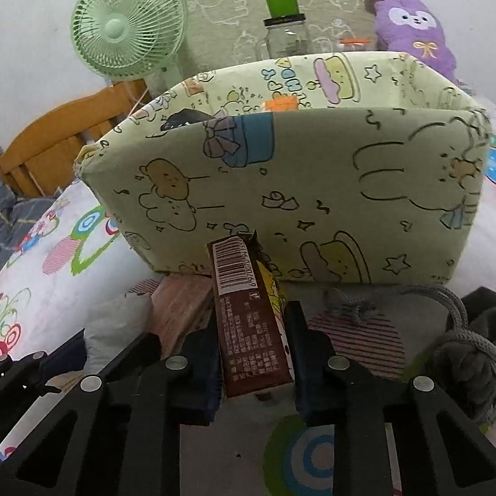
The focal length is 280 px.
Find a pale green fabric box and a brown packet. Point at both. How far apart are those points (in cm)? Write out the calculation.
Pale green fabric box: pixel (303, 191), depth ≈ 10.7 cm
Brown packet: pixel (246, 328), depth ≈ 8.8 cm
Offset across the image ≈ 5.2 cm
Depth offset = 10.7 − 8.8 = 1.9 cm
Straight-line distance = √(offset across the image² + depth offset²) = √(5.2² + 1.9²) = 5.5 cm
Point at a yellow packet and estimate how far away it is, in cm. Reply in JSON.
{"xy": [273, 291], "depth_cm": 10.6}
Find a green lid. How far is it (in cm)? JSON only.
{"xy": [282, 3], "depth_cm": 33.2}
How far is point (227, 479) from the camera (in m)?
0.089
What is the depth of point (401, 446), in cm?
5.4
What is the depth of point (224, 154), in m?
0.102
